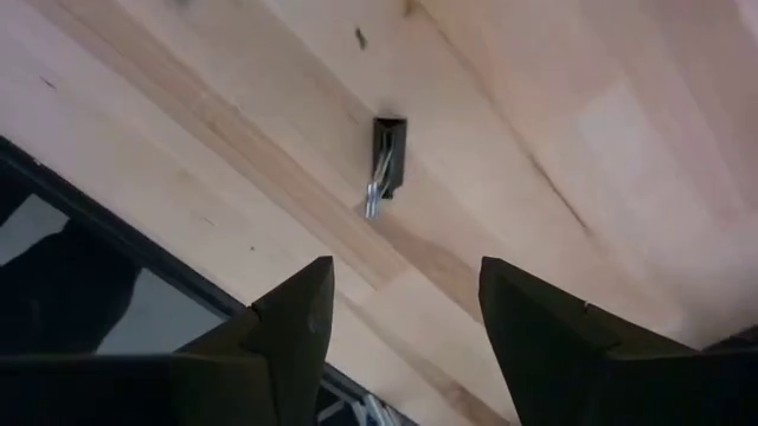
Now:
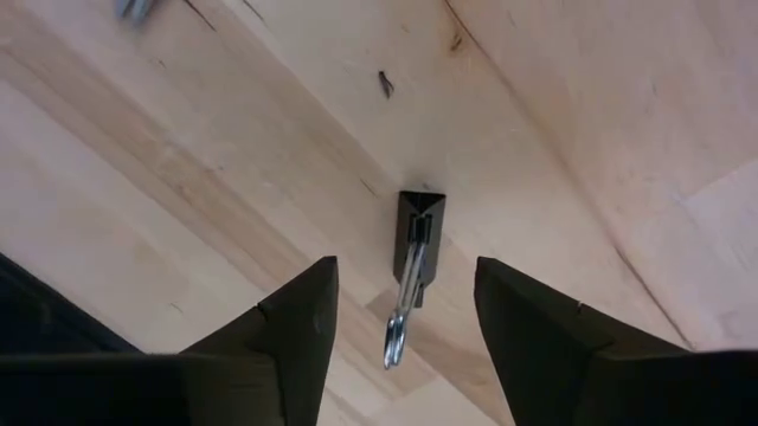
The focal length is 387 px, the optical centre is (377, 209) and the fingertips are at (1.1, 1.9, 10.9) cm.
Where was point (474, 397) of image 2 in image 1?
[438, 281]
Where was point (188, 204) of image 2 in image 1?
[218, 135]
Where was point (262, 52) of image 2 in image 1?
[271, 17]
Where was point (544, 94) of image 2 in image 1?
[471, 44]
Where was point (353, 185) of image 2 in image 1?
[341, 115]
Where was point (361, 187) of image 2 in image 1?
[347, 117]
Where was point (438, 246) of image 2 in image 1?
[404, 158]
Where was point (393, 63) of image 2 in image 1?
[365, 23]
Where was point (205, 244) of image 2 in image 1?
[231, 167]
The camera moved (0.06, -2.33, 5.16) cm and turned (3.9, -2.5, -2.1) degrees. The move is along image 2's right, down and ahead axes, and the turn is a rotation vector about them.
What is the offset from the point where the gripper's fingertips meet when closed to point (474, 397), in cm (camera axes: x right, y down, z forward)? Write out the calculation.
Match in image 1: (438, 281)
Lens distortion: small
Corrected for the turn = (438, 281) rotated by (-3.9, 2.5, 2.1) degrees = (453, 312)
Disparity in y = 312 - 397 = -85 px
Pixels from centre = 312 - 209 = 103 px
Depth = (focal length · move down - pixels from centre · move ahead) / disparity = (387 · (-2.33) - 103 · 5.16) / (-85) = (-901.71 - 531.48) / (-85) = -1433.19 / (-85) = 16.9 cm
Right of the camera = (x - centre x) · depth / focal length = (474 - 377) · 16.9 / 387 = 4.2 cm
Down from the camera = (y - centre y) · depth / focal length = (397 - 209) · 16.9 / 387 = 8.2 cm
From the fingertips = (right, down, depth) - fingertips = (4.2, 8.2, 16.9) - (1.1, 1.9, 10.9) = (3.1, 6.3, 6.0) cm
If I closed now, would that point be between the fingertips? no
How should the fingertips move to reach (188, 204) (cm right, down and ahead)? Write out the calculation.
Match in image 1: (218, 135)
Lens distortion: small
Corrected for the turn = (218, 135) rotated by (-3.9, 2.5, 2.1) degrees = (241, 158)
Disparity in x = 241 - 188 = 53 px
Pixels from centre = 241 - 377 = -136 px
Depth = (focal length · move right - pixels from centre · move ahead) / disparity = (387 · 0.06 - (-136) · 5.16) / 53 = (23.22 - (-701.76)) / 53 = 724.98 / 53 = 13.7 cm
Right of the camera = (x - centre x) · depth / focal length = (188 - 377) · 13.7 / 387 = -6.7 cm
Down from the camera = (y - centre y) · depth / focal length = (204 - 209) · 13.7 / 387 = -0.2 cm
From the fingertips = (right, down, depth) - fingertips = (-6.7, -0.2, 13.7) - (1.1, 1.9, 10.9) = (-7.8, -2.1, 2.8) cm
If I closed now, would that point be between the fingertips? no
